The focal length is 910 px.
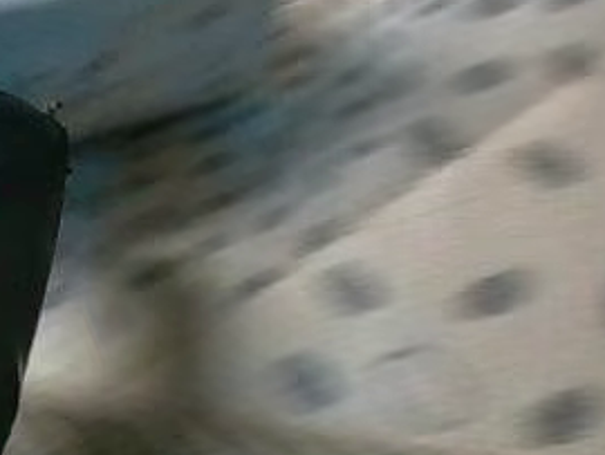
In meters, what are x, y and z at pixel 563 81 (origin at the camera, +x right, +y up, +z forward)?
(0.036, 0.020, 0.123)

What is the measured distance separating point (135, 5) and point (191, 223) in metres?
0.031

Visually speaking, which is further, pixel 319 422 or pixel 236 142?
pixel 236 142

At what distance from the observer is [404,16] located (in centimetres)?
13.5

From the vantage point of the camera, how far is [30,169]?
3.49 inches

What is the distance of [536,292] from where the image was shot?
10.8 cm

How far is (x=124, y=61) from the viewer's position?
115mm

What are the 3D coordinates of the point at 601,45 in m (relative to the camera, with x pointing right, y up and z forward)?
(0.042, 0.025, 0.126)

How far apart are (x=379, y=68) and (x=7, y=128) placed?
0.196 ft

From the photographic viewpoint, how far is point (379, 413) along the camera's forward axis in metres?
0.105

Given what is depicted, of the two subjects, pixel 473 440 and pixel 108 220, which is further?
pixel 108 220

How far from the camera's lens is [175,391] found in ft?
0.364

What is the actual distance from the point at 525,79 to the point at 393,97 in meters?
0.019

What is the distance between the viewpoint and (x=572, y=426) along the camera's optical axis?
0.099 meters

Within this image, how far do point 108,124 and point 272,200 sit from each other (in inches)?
1.05

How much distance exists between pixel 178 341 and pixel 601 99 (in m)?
0.064

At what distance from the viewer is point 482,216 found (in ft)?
0.378

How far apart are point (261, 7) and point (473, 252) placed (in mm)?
41

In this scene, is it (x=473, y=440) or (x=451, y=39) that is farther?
(x=451, y=39)

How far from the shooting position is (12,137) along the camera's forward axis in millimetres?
88

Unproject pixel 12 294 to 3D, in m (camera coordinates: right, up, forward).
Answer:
(-0.027, -0.006, 0.086)
